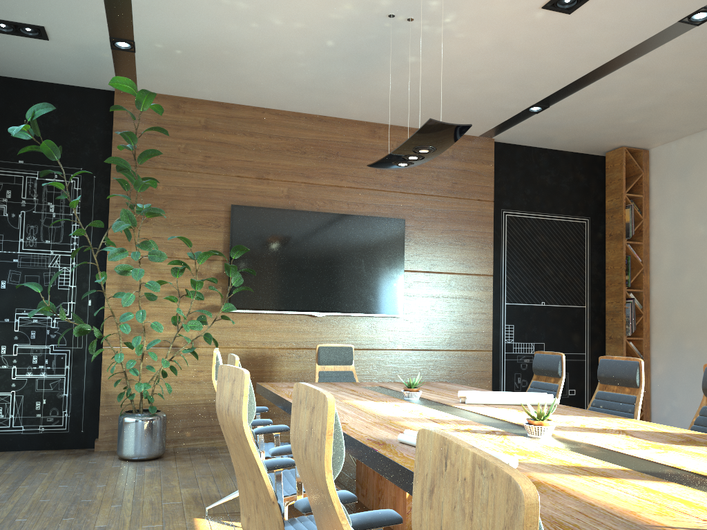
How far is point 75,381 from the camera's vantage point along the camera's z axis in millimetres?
6182

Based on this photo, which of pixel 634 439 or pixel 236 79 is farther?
pixel 236 79

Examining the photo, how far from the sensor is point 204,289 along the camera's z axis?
652 centimetres

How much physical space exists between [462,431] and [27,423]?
16.0 ft

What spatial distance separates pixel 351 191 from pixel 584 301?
3519 mm

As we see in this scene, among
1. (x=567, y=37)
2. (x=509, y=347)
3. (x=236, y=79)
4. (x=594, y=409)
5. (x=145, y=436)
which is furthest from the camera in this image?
(x=509, y=347)

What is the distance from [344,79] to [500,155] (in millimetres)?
2739

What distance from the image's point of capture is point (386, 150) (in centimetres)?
726

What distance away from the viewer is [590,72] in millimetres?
5705

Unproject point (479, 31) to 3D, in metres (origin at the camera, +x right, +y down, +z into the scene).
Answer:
(1.02, -2.13, 4.97)

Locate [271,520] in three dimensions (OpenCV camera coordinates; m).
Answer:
(-0.30, 0.83, 2.24)

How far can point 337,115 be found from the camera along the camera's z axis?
7.02 meters

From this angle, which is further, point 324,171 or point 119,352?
point 324,171

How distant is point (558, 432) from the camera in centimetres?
298

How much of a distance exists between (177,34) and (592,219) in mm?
5770

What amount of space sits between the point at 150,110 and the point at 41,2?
1.80 m

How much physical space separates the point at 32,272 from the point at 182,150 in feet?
6.42

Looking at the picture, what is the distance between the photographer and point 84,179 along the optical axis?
6298 mm

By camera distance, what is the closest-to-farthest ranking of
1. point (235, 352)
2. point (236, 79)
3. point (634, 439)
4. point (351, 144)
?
1. point (634, 439)
2. point (236, 79)
3. point (235, 352)
4. point (351, 144)

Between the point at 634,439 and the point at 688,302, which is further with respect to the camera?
the point at 688,302

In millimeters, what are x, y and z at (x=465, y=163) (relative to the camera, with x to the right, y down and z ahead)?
(1390, -1612, 7578)

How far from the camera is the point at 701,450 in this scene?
8.53ft

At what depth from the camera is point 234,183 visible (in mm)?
6675
